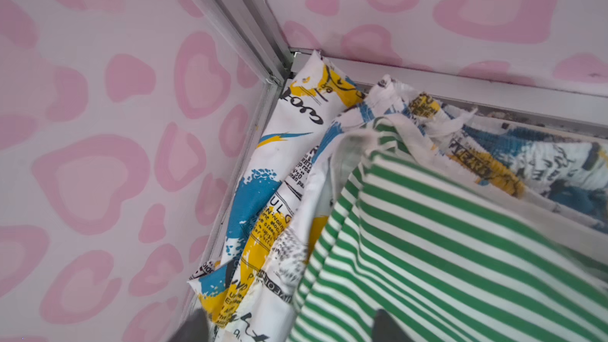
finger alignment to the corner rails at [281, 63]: left: 6mm, then up: 65mm
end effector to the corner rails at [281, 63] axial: 248mm
